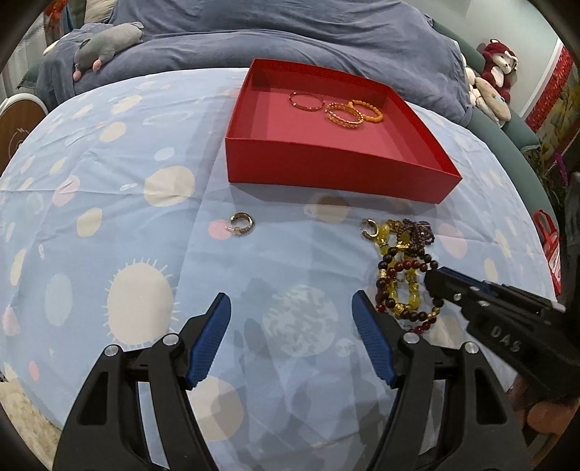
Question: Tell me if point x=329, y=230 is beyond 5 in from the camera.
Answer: yes

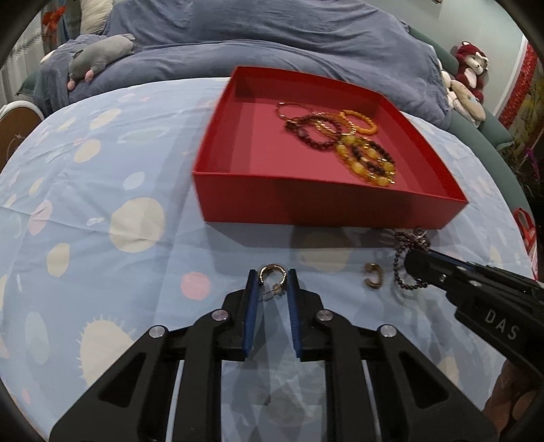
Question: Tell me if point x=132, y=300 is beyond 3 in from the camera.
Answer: yes

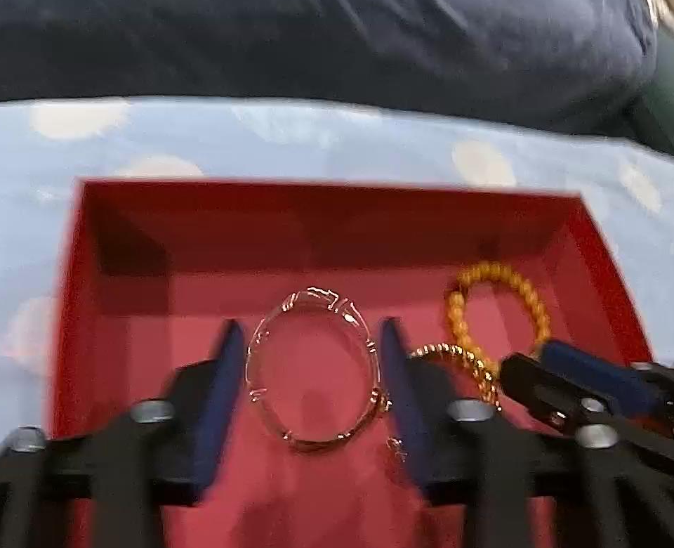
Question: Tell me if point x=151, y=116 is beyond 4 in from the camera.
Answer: yes

